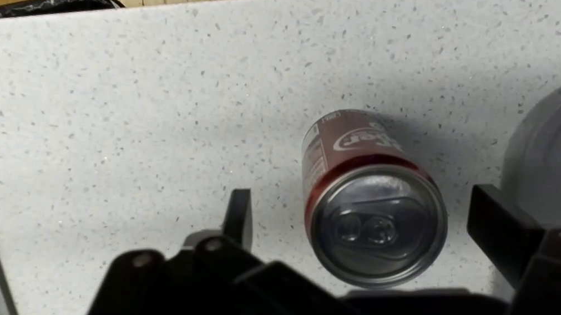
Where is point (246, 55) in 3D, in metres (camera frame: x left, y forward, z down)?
(0.020, 0.242, -0.061)

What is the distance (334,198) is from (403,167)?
29 mm

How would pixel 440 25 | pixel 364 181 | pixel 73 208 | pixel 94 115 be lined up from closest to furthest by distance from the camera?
pixel 364 181
pixel 440 25
pixel 94 115
pixel 73 208

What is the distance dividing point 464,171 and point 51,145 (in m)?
0.267

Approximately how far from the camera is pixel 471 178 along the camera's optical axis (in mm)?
261

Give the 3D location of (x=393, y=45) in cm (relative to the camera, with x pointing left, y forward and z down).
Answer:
(-6.7, 23.7, -6.6)

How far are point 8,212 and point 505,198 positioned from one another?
0.298 meters

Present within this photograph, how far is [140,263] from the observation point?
10.5cm

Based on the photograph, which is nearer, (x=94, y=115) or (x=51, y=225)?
(x=94, y=115)

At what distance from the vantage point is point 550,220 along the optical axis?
26.5 centimetres

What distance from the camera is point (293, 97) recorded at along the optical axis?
0.815 feet

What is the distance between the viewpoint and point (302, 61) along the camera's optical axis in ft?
0.793

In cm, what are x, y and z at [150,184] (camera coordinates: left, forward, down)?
(8.6, 26.9, 1.8)

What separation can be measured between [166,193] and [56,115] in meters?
0.084

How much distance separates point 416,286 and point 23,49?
0.299 meters

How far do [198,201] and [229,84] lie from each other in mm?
81

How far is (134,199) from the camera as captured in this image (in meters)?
0.272

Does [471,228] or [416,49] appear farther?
[416,49]

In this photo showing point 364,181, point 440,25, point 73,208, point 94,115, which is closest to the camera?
point 364,181

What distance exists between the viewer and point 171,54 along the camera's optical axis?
0.243 m

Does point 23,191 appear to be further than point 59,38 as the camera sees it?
Yes

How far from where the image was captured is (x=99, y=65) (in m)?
0.246

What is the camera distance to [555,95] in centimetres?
24.0
